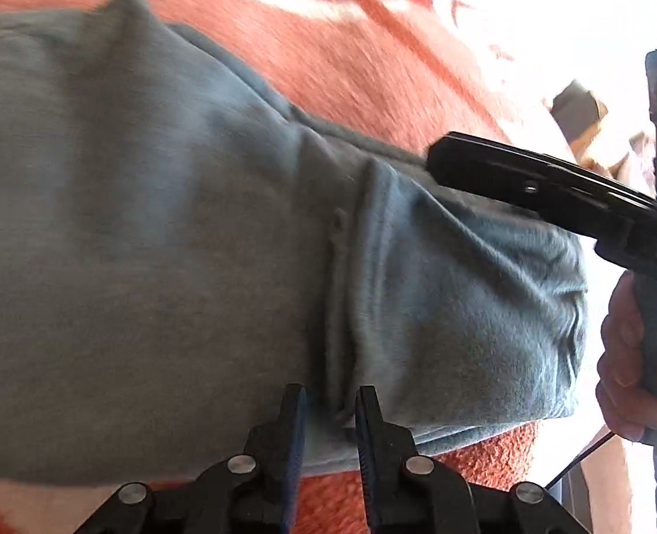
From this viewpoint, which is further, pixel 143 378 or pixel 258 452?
pixel 143 378

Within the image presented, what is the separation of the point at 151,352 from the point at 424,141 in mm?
250

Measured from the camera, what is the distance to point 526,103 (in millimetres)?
553

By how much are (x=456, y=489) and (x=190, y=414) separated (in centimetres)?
9.0

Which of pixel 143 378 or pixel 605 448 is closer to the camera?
pixel 143 378

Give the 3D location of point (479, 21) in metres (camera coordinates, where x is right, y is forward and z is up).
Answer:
(0.288, 0.537, 0.485)

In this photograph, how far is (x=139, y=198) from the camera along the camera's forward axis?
12.8cm

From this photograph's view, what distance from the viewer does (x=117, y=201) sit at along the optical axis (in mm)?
123

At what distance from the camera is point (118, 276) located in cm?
11.5

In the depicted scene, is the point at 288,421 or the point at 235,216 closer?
the point at 288,421

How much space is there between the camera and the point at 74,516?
80mm

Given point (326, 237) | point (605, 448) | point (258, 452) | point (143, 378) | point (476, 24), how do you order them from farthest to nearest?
point (605, 448) > point (476, 24) > point (326, 237) > point (143, 378) > point (258, 452)

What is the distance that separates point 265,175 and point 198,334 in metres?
0.080

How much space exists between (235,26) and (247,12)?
2.9 cm

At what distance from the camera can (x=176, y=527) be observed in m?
0.058

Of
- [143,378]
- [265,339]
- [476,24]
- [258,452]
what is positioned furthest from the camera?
[476,24]

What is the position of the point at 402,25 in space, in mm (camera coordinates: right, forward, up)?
(89, 365, 299)

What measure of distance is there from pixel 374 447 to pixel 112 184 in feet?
0.435

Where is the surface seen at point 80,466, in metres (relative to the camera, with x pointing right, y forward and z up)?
(-0.084, 0.086, -0.064)

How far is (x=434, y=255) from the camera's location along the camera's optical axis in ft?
0.539

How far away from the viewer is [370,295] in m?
0.143

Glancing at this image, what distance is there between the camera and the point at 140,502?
0.193 feet
